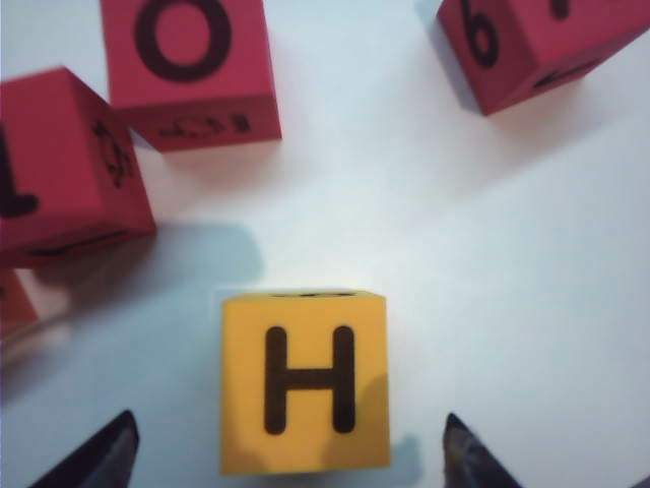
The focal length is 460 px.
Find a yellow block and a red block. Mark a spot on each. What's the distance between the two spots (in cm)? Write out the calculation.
Yellow block: pixel (306, 365), depth ≈ 13.5 cm
Red block: pixel (190, 75), depth ≈ 14.2 cm
Offset across the image ≈ 9.4 cm
Depth offset = 14.2 − 13.5 = 0.7 cm
Straight-line distance = √(offset across the image² + depth offset²) = √(9.4² + 0.7²) = 9.4 cm
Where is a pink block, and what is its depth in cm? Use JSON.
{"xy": [520, 48], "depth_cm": 15.4}
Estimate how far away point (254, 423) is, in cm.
13.3
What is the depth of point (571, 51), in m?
0.15
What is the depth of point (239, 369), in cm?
13.4
